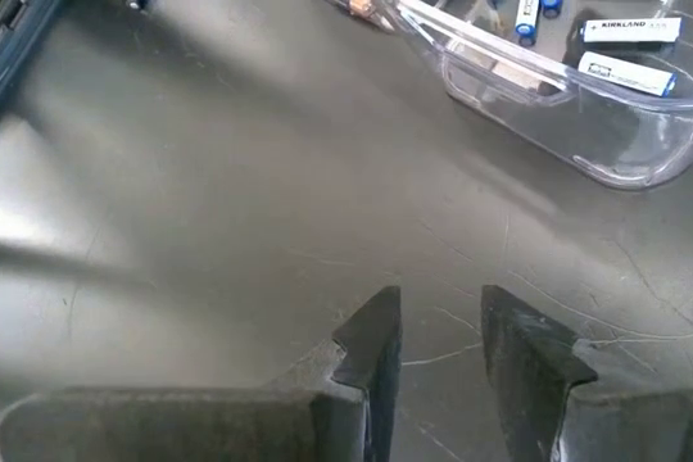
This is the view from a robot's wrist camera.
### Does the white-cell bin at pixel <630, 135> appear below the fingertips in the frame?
No.

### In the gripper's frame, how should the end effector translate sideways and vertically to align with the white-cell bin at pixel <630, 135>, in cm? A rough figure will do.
Right by 10 centimeters, then up by 3 centimeters.

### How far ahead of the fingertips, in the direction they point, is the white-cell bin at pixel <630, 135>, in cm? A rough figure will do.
~11 centimeters.

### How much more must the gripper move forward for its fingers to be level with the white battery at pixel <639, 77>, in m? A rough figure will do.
~0.12 meters.

